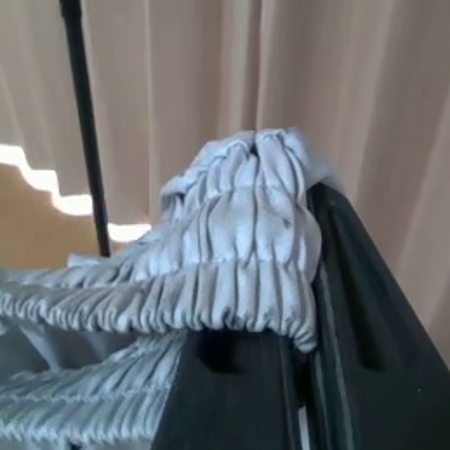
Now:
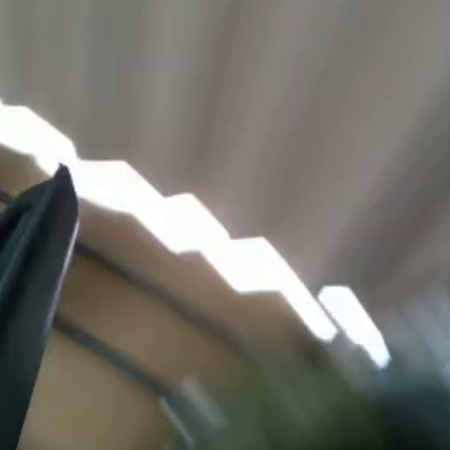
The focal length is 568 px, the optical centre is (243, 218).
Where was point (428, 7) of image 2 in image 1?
out of view
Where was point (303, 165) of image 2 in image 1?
out of view
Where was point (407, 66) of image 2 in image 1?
out of view
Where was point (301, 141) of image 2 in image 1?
out of view
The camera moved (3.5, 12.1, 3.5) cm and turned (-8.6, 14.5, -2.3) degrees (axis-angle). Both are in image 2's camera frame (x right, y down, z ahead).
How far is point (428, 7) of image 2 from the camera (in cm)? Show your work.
Match in image 1: out of view, so can't triangulate
Depth by eye ≈ 73.4 cm
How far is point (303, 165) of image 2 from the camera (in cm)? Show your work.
Match in image 1: out of view, so can't triangulate
Depth by eye ≈ 100.2 cm
